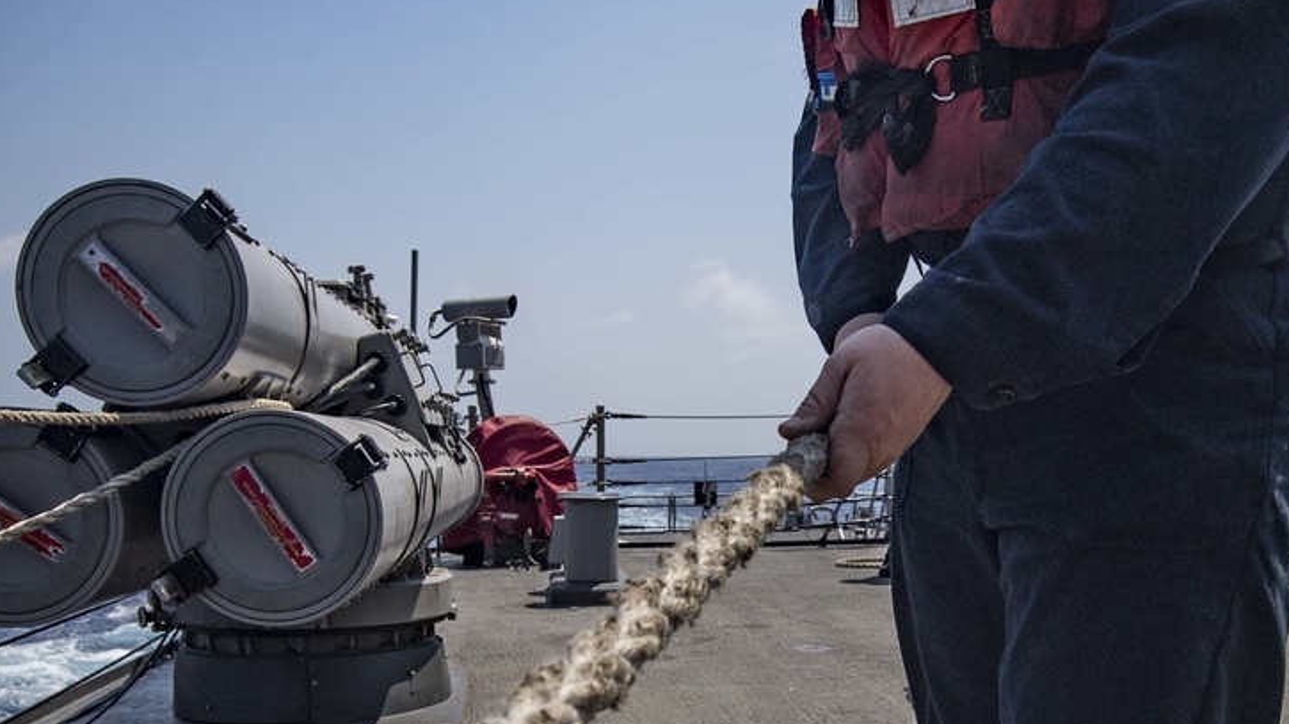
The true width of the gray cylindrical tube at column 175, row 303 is 0.35 metres.
